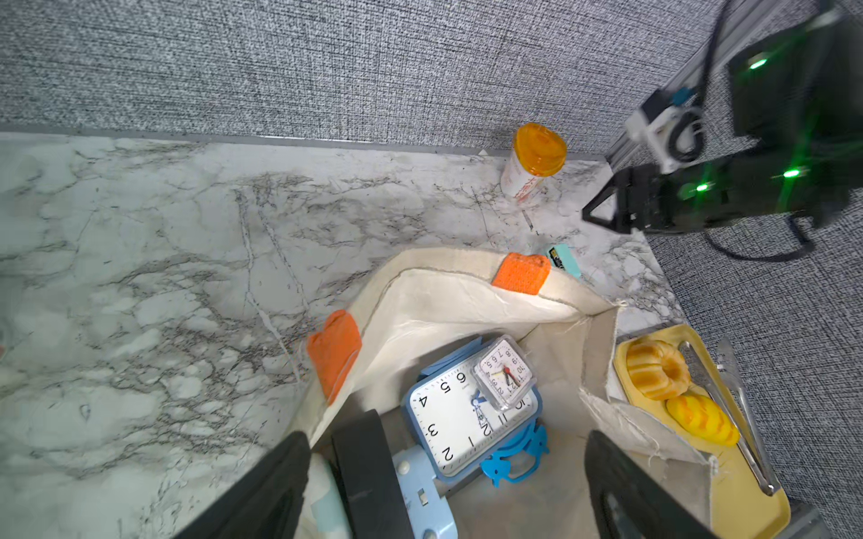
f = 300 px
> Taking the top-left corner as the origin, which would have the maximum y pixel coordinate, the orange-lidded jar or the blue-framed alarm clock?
the blue-framed alarm clock
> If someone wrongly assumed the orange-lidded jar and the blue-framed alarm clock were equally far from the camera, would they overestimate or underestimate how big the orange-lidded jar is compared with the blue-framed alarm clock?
underestimate
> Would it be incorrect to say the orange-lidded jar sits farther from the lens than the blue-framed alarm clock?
no
